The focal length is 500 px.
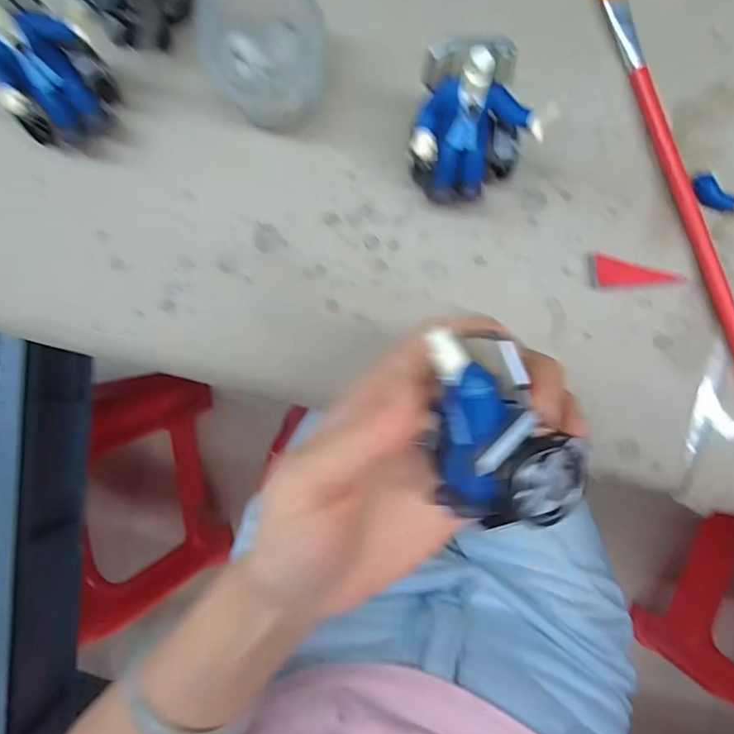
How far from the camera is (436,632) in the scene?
0.32 m

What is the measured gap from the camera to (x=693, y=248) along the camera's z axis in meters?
0.25

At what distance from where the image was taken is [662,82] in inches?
10.01

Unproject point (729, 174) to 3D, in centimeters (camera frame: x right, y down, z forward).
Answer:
(16.9, -9.0, 25.1)

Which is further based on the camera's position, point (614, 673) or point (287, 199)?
point (614, 673)

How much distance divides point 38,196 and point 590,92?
0.925 feet

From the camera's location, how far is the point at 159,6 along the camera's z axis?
0.23 m

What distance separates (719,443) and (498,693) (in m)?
0.20

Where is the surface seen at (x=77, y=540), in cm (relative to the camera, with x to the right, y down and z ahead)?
(-27.8, 16.7, 46.1)

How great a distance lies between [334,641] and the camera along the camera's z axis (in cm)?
32.4

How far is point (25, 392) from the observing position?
0.38 m

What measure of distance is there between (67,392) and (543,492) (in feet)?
1.43

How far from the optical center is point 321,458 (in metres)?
0.16

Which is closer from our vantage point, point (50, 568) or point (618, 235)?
point (618, 235)

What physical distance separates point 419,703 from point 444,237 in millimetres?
261

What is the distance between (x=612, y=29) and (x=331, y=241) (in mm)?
164

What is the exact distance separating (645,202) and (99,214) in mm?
271

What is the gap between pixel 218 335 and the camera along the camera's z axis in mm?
257

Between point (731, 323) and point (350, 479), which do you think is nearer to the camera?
point (350, 479)

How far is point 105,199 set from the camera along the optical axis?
256 millimetres

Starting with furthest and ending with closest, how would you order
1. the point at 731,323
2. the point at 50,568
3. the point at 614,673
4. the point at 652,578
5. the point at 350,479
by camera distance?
the point at 652,578 > the point at 50,568 > the point at 614,673 > the point at 731,323 > the point at 350,479

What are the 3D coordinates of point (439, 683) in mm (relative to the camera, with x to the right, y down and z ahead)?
(42, 187, 291)

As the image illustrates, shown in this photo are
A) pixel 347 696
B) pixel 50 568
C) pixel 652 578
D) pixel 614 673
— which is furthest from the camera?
pixel 652 578
